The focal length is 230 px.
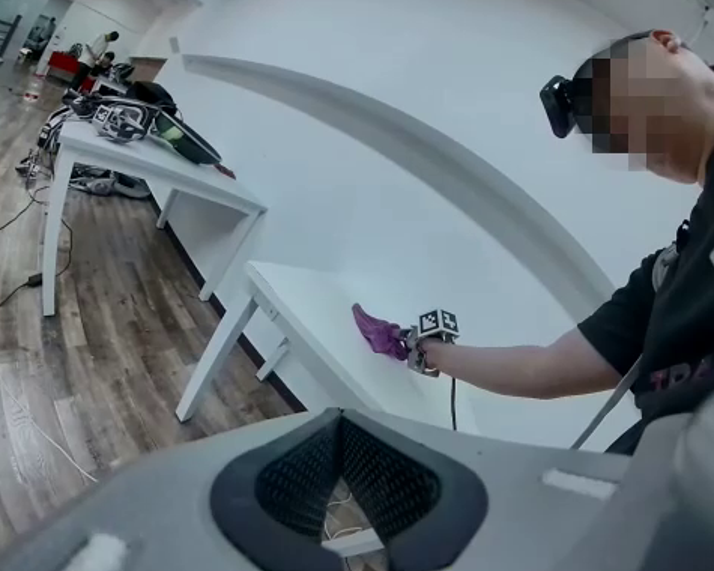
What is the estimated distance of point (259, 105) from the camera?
1.24m

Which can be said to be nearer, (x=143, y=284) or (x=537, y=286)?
(x=537, y=286)

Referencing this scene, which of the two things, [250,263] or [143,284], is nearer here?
[250,263]

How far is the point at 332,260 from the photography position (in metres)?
1.07

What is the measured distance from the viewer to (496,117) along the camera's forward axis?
2.343ft

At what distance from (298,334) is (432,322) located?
31.9cm

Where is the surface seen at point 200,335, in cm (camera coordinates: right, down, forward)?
(-84.9, 27.0, 105.5)

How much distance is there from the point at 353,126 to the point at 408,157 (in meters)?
0.34

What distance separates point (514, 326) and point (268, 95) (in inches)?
76.02

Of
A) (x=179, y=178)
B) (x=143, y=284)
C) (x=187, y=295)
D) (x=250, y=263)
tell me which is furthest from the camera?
(x=187, y=295)

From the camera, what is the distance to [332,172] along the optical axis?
3.526 ft

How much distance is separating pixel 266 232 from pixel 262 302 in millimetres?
801

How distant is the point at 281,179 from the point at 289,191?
0.10m

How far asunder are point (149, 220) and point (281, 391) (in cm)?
175.3

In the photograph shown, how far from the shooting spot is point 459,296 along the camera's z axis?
2.952ft

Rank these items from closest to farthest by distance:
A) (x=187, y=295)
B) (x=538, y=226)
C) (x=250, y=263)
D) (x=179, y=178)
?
(x=250, y=263) → (x=179, y=178) → (x=538, y=226) → (x=187, y=295)

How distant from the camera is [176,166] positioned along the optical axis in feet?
2.31

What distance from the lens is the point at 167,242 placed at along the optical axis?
4.615ft

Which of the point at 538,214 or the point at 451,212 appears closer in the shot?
the point at 538,214

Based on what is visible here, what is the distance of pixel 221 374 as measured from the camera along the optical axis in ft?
3.19

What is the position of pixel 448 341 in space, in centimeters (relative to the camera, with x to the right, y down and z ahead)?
(22.4, 13.5, 52.8)

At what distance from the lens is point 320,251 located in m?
1.08

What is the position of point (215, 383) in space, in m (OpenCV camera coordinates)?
(-0.672, 0.471, 0.910)
